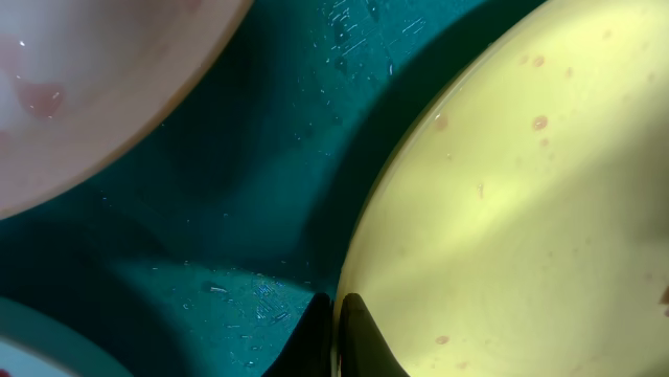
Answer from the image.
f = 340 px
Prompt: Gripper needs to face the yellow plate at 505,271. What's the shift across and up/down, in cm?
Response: 5.6 cm right and 0.0 cm up in the tool frame.

